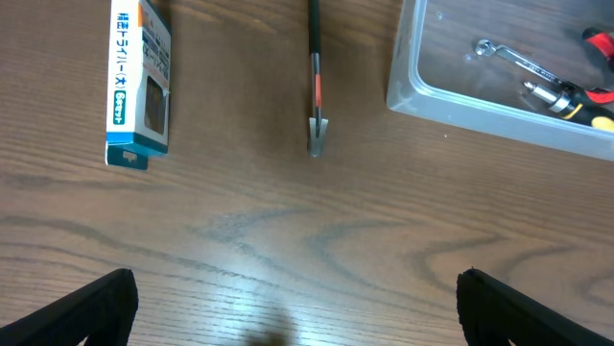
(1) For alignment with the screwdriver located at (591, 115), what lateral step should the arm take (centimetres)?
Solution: right 30.9 centimetres
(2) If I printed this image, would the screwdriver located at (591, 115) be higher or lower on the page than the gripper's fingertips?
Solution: higher
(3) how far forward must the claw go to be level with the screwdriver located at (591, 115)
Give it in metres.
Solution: 0.262 metres
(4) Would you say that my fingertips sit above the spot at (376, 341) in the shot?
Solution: yes
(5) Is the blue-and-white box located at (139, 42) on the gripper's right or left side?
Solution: left
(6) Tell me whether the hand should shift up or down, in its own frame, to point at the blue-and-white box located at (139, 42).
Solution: up
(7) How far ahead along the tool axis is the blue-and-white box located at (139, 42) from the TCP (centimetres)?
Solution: 20.0 centimetres
